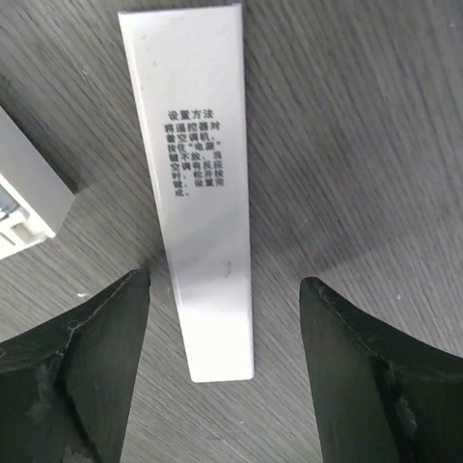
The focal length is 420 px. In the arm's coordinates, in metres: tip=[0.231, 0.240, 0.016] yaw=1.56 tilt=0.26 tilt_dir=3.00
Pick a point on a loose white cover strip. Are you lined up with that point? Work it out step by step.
Loose white cover strip: pixel (206, 193)
Where the gripper would land: (222, 280)
Error right in the image ≈ -0.005 m
Error up in the image ≈ 0.037 m
Image right, in the arm's axes = (cos(yaw), sin(yaw)) = (cos(1.56), sin(1.56)) = (0.011, 1.000)
Image up, in the arm's axes = (-sin(yaw), cos(yaw)) = (-1.000, 0.011)
Move = error right × image right + error up × image up = -0.005 × (0.011, 1.000) + 0.037 × (-1.000, 0.011) = (-0.037, -0.005) m
New position = tip + move = (0.231, 0.240) + (-0.037, -0.005) = (0.194, 0.235) m
Length of the move = √((-0.037)² + (-0.005)²) = 0.037 m
Lined up (within 0.02 m)? 0.037 ≥ 0.02, so no
